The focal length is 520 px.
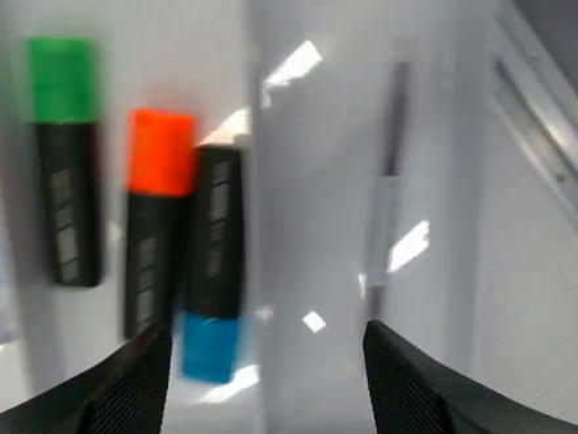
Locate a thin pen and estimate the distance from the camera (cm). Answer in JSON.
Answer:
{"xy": [386, 205], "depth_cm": 23.2}

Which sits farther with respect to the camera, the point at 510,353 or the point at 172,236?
the point at 510,353

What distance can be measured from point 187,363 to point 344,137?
0.406 ft

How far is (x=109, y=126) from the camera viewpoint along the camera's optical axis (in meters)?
0.223

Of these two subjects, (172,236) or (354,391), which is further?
(354,391)

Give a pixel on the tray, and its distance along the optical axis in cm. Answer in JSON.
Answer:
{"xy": [276, 15], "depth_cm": 21.6}

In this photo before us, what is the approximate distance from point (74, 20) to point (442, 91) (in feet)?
0.505

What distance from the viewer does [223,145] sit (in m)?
0.220

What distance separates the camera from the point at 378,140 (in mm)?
226

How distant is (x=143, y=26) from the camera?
0.217 meters

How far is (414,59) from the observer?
0.718 feet

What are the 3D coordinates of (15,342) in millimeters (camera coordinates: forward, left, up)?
(244, 135, -61)

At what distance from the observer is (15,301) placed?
21.8 centimetres

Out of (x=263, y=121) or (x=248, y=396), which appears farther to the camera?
(x=248, y=396)

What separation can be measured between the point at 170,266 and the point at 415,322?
116mm

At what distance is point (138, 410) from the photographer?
10.1 cm

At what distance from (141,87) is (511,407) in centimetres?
18.9

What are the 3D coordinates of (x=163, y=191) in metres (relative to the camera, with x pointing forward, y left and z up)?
(0.213, 0.052, 0.010)

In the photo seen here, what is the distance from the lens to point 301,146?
0.226 meters
